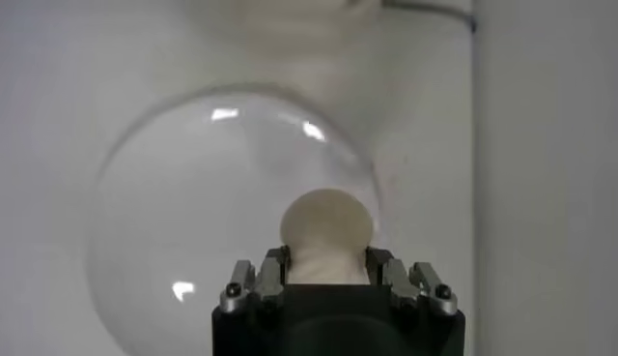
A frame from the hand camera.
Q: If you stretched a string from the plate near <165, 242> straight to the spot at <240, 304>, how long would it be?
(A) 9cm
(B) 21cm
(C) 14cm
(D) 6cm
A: (B)
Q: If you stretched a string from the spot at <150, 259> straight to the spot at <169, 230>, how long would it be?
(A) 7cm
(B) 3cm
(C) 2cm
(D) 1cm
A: (B)
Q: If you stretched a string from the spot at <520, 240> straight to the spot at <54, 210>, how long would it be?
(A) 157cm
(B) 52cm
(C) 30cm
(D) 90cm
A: (B)
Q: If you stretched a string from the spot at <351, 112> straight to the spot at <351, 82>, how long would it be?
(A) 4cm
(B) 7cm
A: (A)
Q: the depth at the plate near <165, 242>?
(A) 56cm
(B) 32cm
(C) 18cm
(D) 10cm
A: (B)
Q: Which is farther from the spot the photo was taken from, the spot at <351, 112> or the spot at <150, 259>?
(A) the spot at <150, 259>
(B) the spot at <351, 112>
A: (B)
